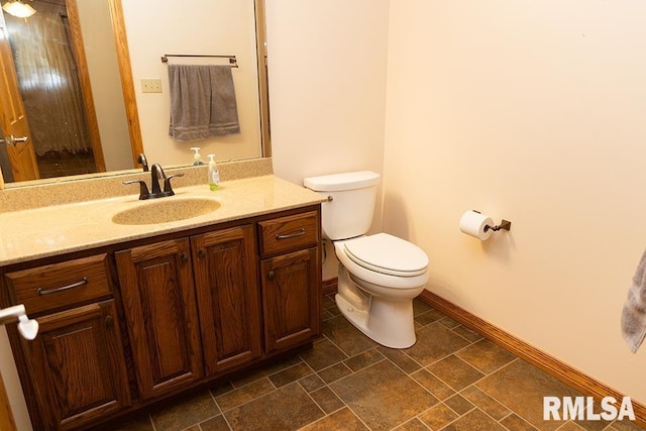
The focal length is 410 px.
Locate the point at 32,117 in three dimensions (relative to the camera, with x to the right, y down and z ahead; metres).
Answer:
(-1.18, -0.40, 1.65)

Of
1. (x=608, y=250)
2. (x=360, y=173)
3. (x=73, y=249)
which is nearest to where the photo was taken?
(x=73, y=249)

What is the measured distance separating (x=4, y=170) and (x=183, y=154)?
0.70 m

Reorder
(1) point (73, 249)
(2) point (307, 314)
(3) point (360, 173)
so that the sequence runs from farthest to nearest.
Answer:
(3) point (360, 173)
(2) point (307, 314)
(1) point (73, 249)

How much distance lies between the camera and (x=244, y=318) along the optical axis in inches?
70.0

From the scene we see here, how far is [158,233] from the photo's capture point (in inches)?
57.9

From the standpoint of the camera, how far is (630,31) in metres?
1.46

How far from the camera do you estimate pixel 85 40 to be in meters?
1.69

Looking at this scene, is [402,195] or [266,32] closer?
[266,32]

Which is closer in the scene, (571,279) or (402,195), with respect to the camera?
(571,279)

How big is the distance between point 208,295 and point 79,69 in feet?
3.56

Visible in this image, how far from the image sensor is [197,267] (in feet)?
5.24

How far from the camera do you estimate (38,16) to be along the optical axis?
1.58m

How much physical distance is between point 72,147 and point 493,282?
209 cm

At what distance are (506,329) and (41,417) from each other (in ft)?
6.71

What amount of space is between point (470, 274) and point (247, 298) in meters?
1.23

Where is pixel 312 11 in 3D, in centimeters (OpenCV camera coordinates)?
(-6, -108, 215)

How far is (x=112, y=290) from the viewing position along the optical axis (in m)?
1.44

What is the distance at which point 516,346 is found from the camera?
2.04m

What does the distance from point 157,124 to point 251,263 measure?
81 cm

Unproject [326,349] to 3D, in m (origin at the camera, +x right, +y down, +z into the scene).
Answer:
(0.02, 0.70, 2.11)

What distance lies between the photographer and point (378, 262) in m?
1.99

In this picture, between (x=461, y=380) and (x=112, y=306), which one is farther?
(x=461, y=380)
